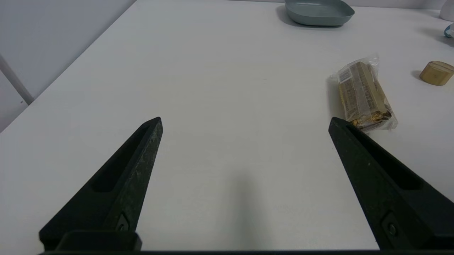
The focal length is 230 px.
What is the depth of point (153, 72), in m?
0.326
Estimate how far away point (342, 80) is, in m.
0.283
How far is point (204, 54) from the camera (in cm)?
36.5
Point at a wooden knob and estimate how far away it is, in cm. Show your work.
Location: (437, 73)
Endpoints: (432, 84), (441, 62)
Apparent span = sqrt((441 - 432)^2 + (84 - 62)^2) = 24 px
Physical span: about 3.2 cm
Distance from the camera = focal length * physical span / apparent span = 230 * 3.2 / 24 = 30.7 cm
